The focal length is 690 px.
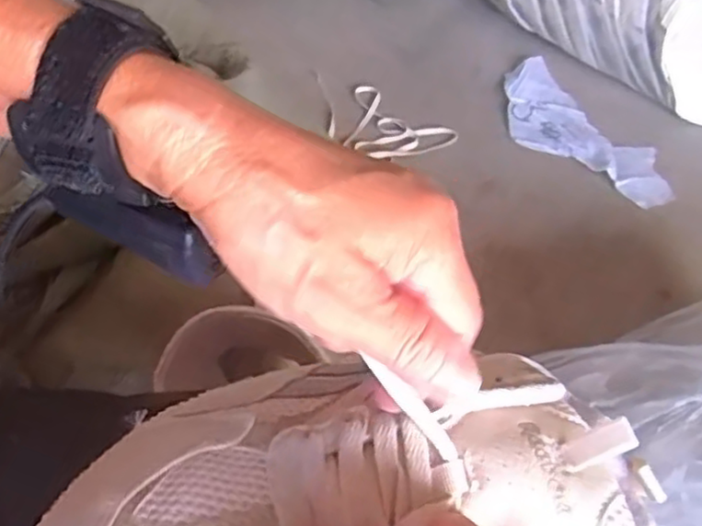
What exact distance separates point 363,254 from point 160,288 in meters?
0.401

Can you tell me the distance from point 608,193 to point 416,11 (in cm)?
48.7

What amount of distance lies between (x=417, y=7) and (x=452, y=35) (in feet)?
0.280

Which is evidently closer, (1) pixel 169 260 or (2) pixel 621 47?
(1) pixel 169 260

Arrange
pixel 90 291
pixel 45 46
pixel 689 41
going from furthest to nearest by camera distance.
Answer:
pixel 689 41, pixel 90 291, pixel 45 46

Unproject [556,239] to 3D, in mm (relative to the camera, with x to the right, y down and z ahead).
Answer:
(265, -30, 885)

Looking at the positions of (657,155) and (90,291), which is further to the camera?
(657,155)

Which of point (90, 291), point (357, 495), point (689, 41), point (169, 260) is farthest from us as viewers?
point (689, 41)

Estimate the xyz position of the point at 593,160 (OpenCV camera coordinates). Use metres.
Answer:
(0.315, -0.133, 0.888)

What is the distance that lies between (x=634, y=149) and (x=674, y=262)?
0.186 metres

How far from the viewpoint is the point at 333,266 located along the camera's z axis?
19.6 cm

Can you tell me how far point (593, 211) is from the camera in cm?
86.4

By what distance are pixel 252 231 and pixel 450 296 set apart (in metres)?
0.068

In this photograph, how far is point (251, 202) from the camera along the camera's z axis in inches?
7.58

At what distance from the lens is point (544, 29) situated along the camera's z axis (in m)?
1.018

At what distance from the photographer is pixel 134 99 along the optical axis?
0.191 m

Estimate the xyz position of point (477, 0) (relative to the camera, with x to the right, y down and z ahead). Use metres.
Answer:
(0.205, -0.425, 1.107)

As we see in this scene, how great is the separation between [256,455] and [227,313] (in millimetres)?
256

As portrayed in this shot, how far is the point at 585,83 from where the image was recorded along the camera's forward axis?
101.0cm

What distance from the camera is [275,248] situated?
194mm

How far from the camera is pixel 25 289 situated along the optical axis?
2.056 ft

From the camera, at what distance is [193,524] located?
0.216 metres

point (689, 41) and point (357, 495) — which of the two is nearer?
point (357, 495)
